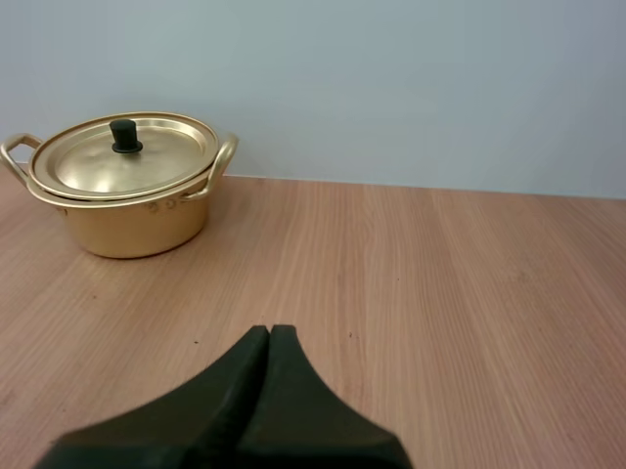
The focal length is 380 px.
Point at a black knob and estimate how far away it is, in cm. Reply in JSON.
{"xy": [122, 127], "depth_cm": 34.3}
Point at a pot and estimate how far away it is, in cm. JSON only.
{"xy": [129, 190], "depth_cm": 31.2}
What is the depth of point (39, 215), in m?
0.409
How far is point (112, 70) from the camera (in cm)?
43.2
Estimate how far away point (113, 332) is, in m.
0.279
